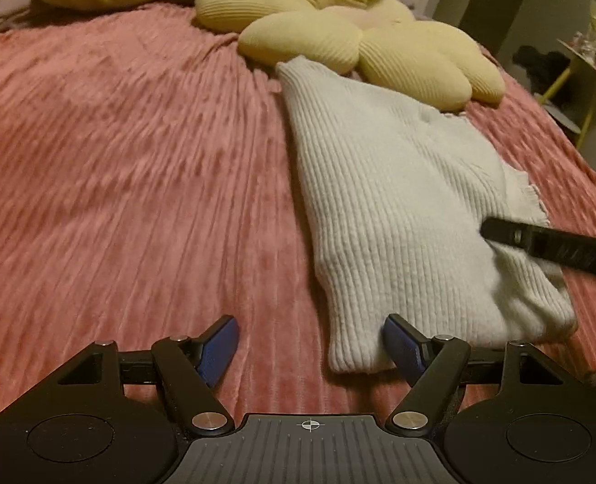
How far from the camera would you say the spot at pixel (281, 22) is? 13.6 inches
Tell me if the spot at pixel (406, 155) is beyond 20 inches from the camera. no
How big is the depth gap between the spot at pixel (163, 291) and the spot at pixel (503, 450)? 5.1 inches
